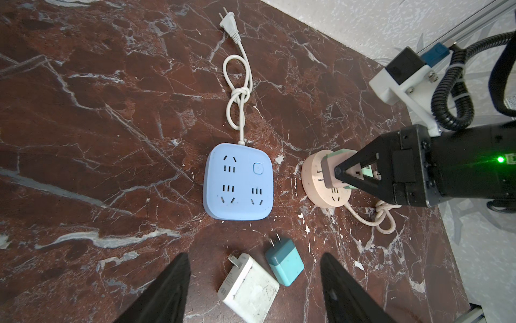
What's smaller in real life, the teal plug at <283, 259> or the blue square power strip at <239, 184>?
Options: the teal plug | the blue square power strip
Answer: the teal plug
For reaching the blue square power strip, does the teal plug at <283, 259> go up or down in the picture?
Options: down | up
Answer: up
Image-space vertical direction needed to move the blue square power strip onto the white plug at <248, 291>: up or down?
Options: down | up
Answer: down
